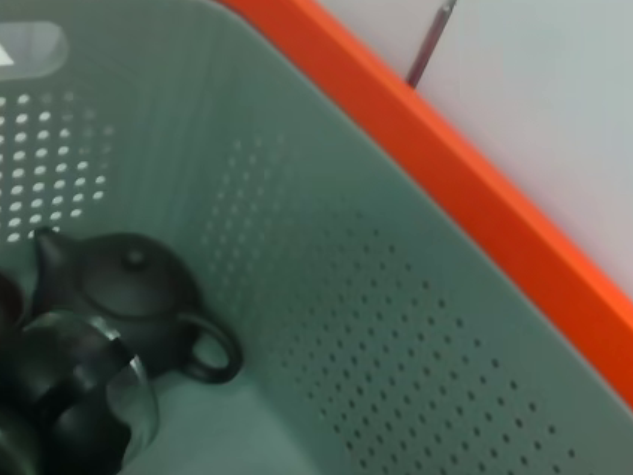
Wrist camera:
viewer distance to the surface at column 315, row 351: 16 inches
viewer distance to the surface at column 435, row 254: 13 inches
viewer distance to the surface at column 597, row 402: 12 inches
